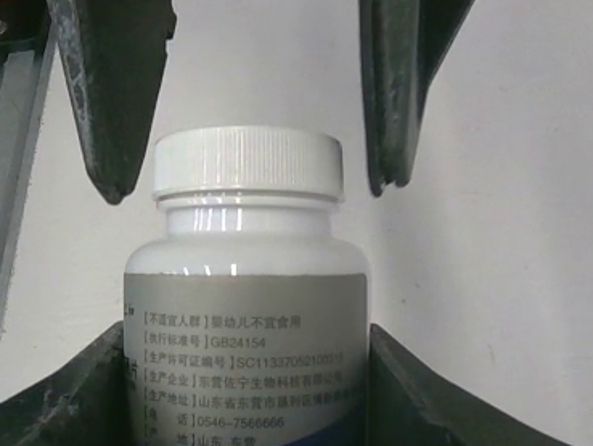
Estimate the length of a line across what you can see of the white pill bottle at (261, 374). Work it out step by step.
Real size ≈ 4.4 cm
Opposite edges: (129, 374), (365, 374)
Apparent size = 365 − 129 = 236 px
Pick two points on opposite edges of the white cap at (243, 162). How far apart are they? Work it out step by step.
Real size ≈ 3.6 cm
Opposite edges: (154, 162), (341, 163)
Apparent size = √((341 − 154)² + (163 − 162)²) = 187 px
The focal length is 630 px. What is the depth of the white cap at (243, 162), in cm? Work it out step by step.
Depth = focal length × real size ÷ apparent size = 630 × 3.6 ÷ 187 = 12.1 cm
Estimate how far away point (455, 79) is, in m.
0.39
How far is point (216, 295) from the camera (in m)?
0.11
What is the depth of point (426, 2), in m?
0.14
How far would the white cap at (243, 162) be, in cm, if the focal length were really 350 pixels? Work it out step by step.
Depth = focal length × real size ÷ apparent size = 350 × 3.6 ÷ 187 = 6.7 cm
